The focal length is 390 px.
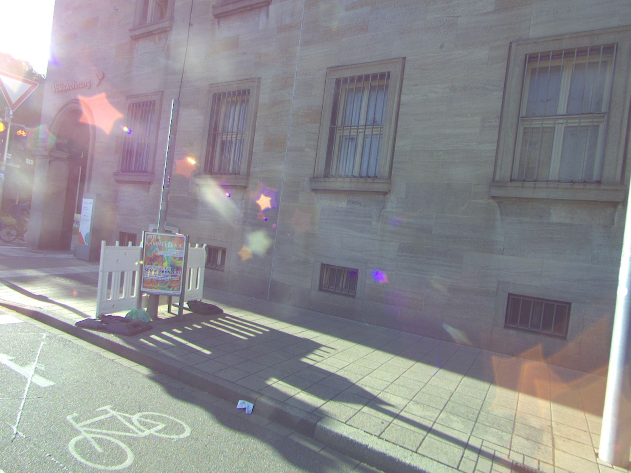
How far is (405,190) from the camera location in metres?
7.04

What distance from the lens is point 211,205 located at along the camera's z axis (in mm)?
9360

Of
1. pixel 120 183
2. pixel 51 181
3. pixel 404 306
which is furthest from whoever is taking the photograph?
pixel 51 181

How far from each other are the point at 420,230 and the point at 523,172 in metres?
1.82

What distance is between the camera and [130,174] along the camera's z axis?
10812 millimetres

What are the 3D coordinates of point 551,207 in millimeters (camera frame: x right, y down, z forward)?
(3518, -411, 5939)

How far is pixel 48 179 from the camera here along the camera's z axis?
13401 millimetres

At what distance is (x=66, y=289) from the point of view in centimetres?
746

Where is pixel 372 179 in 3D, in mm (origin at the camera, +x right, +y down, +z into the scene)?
(1107, -1067, 7641)

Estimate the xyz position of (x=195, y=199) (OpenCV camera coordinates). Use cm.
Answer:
(-299, -88, 963)

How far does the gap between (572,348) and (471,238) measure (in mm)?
2047

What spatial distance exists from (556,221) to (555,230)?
13 cm

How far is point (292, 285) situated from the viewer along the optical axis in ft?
26.4

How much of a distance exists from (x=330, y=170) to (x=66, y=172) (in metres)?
11.1

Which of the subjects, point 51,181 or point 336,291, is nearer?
point 336,291

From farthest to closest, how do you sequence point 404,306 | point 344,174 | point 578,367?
point 344,174, point 404,306, point 578,367

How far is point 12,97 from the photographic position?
8171 millimetres

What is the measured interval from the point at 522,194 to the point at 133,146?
9.89 m

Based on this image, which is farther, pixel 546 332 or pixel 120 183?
pixel 120 183

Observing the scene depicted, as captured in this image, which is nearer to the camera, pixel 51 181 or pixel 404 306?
pixel 404 306

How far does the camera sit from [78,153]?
1434cm

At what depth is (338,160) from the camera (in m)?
8.10

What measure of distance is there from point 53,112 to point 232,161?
8.54 m
